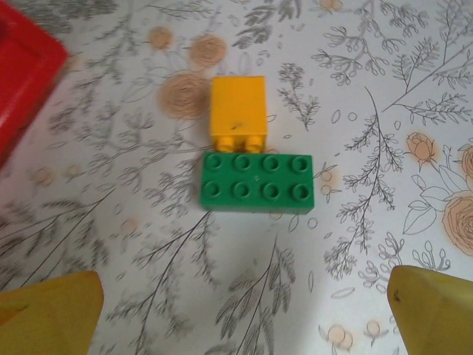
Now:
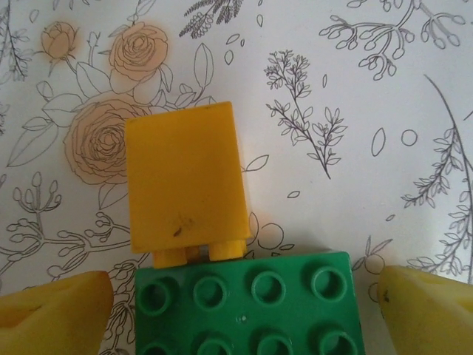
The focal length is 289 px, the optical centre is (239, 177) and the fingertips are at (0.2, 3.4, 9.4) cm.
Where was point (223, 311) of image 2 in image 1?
[248, 172]
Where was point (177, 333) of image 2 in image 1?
[224, 179]
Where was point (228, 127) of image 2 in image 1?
[261, 87]
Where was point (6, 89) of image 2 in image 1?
[124, 59]
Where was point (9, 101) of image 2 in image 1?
[126, 66]
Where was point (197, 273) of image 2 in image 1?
[237, 154]
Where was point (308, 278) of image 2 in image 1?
[291, 162]
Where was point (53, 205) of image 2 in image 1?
[148, 126]
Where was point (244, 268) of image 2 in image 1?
[260, 156]
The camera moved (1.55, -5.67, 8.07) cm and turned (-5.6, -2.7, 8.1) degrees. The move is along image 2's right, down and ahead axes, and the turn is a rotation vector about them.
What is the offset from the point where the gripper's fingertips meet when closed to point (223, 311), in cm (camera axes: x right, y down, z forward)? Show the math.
In image 1: (248, 172)
Lens distortion: small
Without the rotation = (248, 172) rotated by (5.6, 2.7, -8.1) degrees = (259, 141)
Parallax in y = 141 - 311 = -170 px
Pixels from centre = 141 - 177 = -36 px
Depth = (focal length * move down - pixels from centre * move ahead) / parallax = (289 * (-5.67) - (-36) * 8.07) / (-170) = (-1638.63 - (-290.52)) / (-170) = -1348.11 / (-170) = 7.9 cm
Right of the camera = (x - centre x) * depth / focal length = (223 - 239) * 7.9 / 289 = -0.4 cm
Down from the camera = (y - centre y) * depth / focal length = (311 - 177) * 7.9 / 289 = 3.7 cm
From the fingertips = (right, down, depth) - fingertips = (-0.4, 3.7, 7.9) - (0.2, 3.4, 9.4) = (-0.6, 0.3, -1.5) cm
Between the fingers? yes
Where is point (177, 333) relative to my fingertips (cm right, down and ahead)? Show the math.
In image 1: (224, 179)
Lens distortion: small
Without the rotation = (224, 179) rotated by (5.6, 2.7, -8.1) degrees = (236, 152)
Parallax in y = 152 - 333 = -181 px
Pixels from centre = 152 - 177 = -25 px
Depth = (focal length * move down - pixels from centre * move ahead) / parallax = (289 * (-5.67) - (-25) * 8.07) / (-181) = (-1638.63 - (-201.75)) / (-181) = -1436.88 / (-181) = 7.9 cm
Right of the camera = (x - centre x) * depth / focal length = (177 - 239) * 7.9 / 289 = -1.7 cm
Down from the camera = (y - centre y) * depth / focal length = (333 - 177) * 7.9 / 289 = 4.3 cm
From the fingertips = (right, down, depth) - fingertips = (-1.7, 4.3, 7.9) - (0.2, 3.4, 9.4) = (-1.9, 0.9, -1.5) cm
Between the fingers? yes
